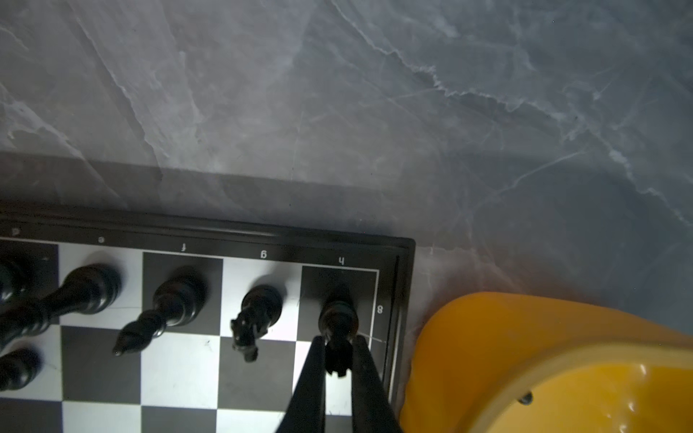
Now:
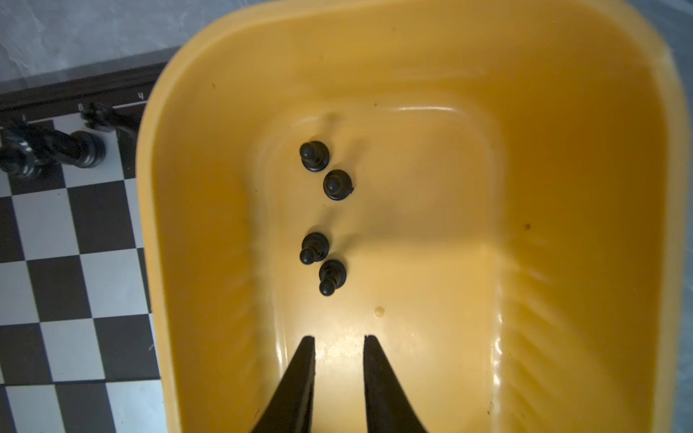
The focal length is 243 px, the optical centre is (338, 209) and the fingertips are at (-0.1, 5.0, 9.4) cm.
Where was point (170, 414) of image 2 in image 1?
out of view
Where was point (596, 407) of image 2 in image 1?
out of view
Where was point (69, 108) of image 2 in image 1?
[248, 251]
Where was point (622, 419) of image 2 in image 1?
out of view
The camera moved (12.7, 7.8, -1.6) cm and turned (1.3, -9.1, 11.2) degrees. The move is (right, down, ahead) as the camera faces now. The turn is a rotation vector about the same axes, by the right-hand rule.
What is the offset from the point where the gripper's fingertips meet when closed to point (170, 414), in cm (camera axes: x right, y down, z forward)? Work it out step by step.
Same point in image 1: out of view, so can't triangulate
Estimated depth ≈ 8.8 cm
Right of the camera ≈ -6.1 cm
Down from the camera ≈ 7.0 cm
From the fingertips = (right, down, depth) − fingertips = (-6.1, 7.0, 8.8) − (-0.1, 5.0, 9.4) = (-6.0, 2.0, -0.6) cm
Would the fingertips close on that exact spot? no
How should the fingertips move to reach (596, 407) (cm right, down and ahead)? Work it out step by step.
Same point in image 1: out of view, so can't triangulate
Estimated depth ≈ 9.0 cm
Right of the camera ≈ 9.6 cm
Down from the camera ≈ 6.9 cm
From the fingertips = (right, down, depth) − fingertips = (9.6, 6.9, 9.0) − (-0.1, 5.0, 9.4) = (9.7, 1.9, -0.4) cm
Would the fingertips close on that exact spot? no
